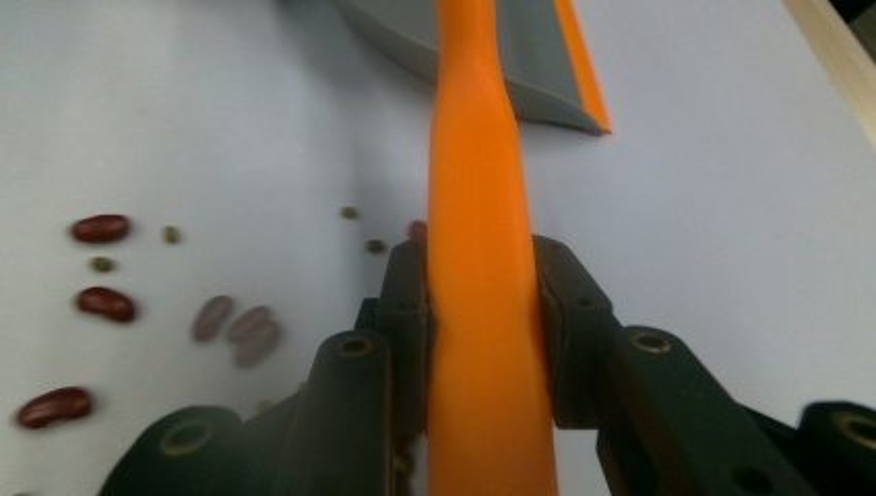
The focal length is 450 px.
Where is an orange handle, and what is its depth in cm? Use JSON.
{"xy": [490, 432], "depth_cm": 7.2}
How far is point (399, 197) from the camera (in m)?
0.171
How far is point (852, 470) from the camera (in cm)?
5.0
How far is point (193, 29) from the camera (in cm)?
18.8
